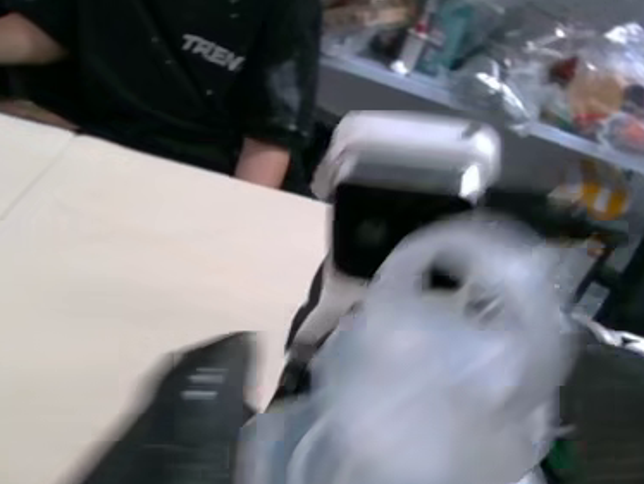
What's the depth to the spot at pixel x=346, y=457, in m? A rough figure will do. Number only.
0.10

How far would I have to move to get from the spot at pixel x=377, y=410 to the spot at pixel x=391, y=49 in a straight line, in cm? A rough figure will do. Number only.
153

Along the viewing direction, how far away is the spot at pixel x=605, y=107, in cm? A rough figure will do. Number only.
147

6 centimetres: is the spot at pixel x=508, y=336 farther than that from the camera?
yes

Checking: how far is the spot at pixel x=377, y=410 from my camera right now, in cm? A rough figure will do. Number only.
9

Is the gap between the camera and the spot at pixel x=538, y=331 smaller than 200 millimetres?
yes

